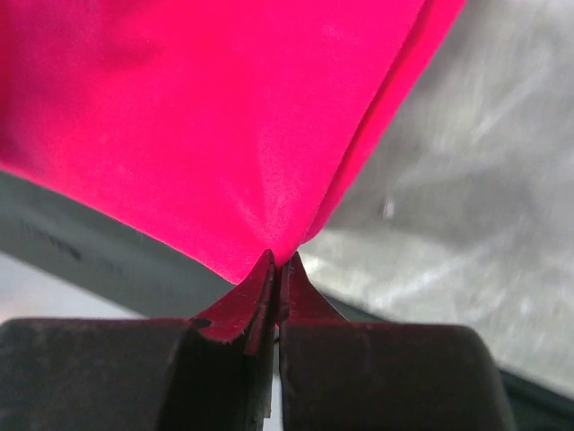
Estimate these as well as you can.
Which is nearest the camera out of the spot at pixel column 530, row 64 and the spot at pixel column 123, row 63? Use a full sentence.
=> Of the two, the spot at pixel column 530, row 64 and the spot at pixel column 123, row 63, the one nearest the camera is the spot at pixel column 530, row 64.
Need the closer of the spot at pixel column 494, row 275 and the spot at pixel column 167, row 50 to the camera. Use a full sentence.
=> Between the spot at pixel column 494, row 275 and the spot at pixel column 167, row 50, the one that comes first in depth is the spot at pixel column 167, row 50.
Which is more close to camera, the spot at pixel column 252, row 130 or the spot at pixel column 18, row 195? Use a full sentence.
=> Of the two, the spot at pixel column 252, row 130 and the spot at pixel column 18, row 195, the one nearest the camera is the spot at pixel column 252, row 130.
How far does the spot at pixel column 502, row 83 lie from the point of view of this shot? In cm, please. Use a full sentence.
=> The spot at pixel column 502, row 83 lies at roughly 12.8 cm from the camera.
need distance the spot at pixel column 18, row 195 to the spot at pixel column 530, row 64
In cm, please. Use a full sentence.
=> As the crow flies, the spot at pixel column 18, row 195 to the spot at pixel column 530, row 64 is 32.4 cm.
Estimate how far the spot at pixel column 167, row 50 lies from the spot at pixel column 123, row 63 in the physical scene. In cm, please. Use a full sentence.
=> The real-world distance between the spot at pixel column 123, row 63 and the spot at pixel column 167, row 50 is approximately 2.5 cm.
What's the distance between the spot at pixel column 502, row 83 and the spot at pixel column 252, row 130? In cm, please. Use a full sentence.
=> Measured point to point, the spot at pixel column 502, row 83 and the spot at pixel column 252, row 130 are 9.4 cm apart.
